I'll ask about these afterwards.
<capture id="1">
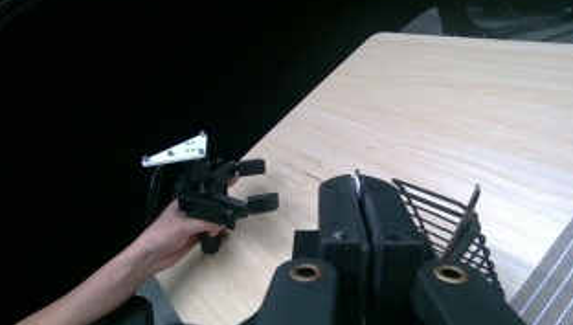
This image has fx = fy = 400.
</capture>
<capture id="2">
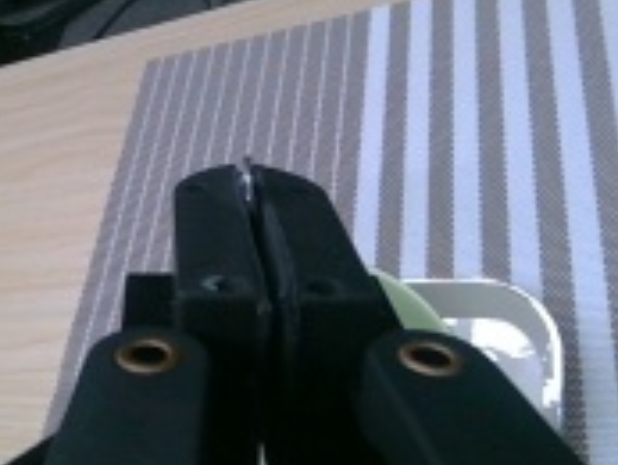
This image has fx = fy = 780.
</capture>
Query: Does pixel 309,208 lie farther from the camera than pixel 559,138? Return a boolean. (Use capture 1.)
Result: True
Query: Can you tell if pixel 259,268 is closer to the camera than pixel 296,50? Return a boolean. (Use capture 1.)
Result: True
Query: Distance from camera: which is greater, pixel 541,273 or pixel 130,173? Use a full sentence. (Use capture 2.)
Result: Seen from the camera, of pixel 541,273 and pixel 130,173 the further one is pixel 130,173.
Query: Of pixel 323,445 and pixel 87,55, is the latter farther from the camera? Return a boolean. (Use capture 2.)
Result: True
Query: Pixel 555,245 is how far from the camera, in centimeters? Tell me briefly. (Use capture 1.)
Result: The depth at pixel 555,245 is 34.1 centimeters.
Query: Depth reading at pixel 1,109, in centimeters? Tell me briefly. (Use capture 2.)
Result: The range from the camera to pixel 1,109 is 53.3 centimeters.
